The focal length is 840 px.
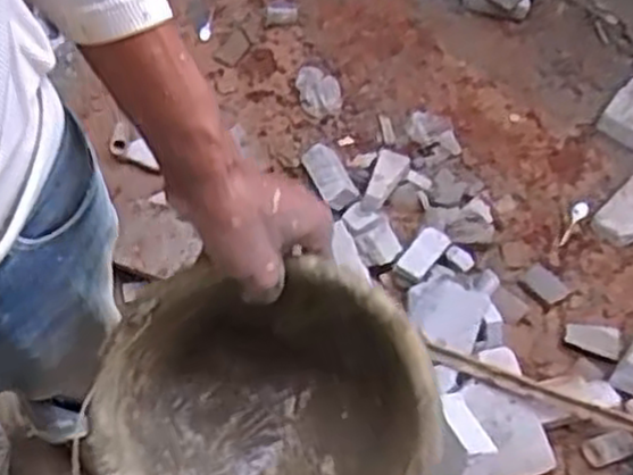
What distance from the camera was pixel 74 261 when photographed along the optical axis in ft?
1.97

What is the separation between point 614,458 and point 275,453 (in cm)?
205.6

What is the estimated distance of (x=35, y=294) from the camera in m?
0.57

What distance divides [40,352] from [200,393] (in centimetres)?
16.8

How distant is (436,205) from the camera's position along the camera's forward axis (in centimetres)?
285.1

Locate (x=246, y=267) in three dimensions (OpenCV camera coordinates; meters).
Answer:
(-0.049, 0.020, 0.559)

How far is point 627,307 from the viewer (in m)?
2.77

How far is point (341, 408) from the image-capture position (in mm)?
742

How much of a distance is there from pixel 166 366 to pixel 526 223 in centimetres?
231.0

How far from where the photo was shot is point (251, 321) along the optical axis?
774 mm

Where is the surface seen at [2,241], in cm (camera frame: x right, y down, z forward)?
(-18.9, 0.2, 48.0)

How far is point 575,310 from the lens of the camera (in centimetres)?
277.3

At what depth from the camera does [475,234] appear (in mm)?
2909

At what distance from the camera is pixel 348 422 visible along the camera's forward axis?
2.415ft

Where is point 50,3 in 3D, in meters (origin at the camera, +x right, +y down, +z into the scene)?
(-0.161, -0.143, 0.491)
